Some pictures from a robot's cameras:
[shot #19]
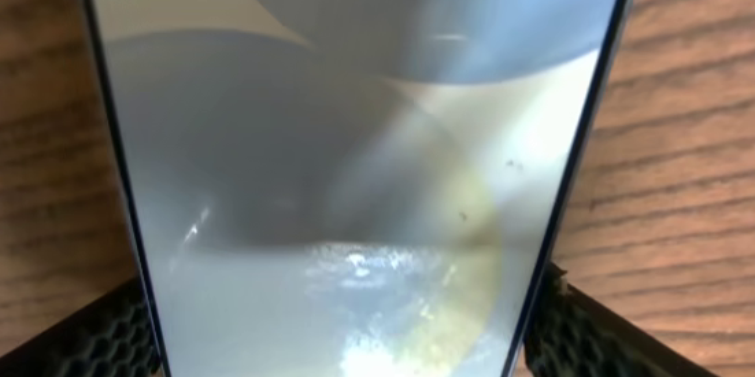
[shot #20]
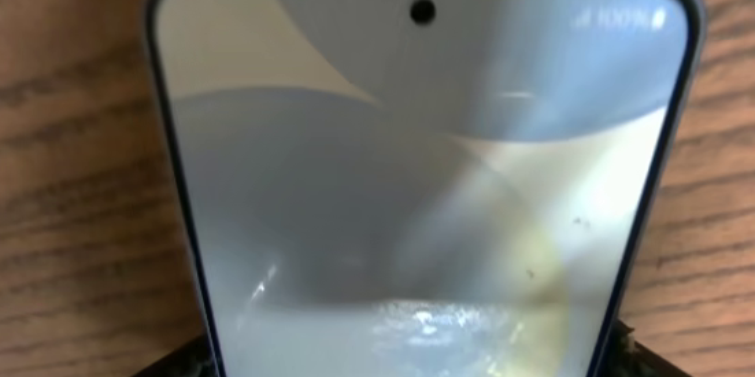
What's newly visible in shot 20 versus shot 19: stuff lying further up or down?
Up
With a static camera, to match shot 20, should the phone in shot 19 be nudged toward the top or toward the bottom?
Toward the bottom
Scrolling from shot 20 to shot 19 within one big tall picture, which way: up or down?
Down
